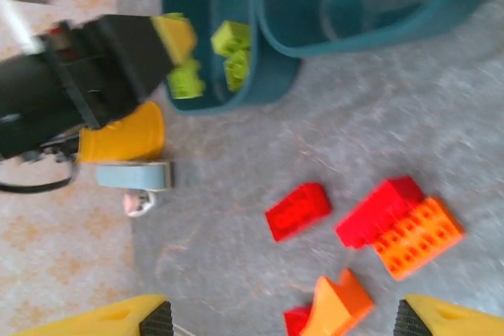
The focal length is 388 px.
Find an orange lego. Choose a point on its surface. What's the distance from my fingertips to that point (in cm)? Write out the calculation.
Where the fingertips would meet: at (283, 312), depth ≈ 9.3 cm
Orange lego: at (336, 312), depth ≈ 30.1 cm
Forward = object depth - fingertip depth = 30.1 - 9.3 = 20.8 cm
Right of the fingertips ≈ 4.2 cm
Down from the fingertips ≈ 7.9 cm
Straight-line distance = √(forward² + right² + down²) = √(20.8² + 4.2² + 7.9²) = 22.6 cm
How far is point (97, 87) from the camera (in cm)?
23.2
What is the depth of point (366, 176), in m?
0.311
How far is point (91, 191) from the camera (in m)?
0.717
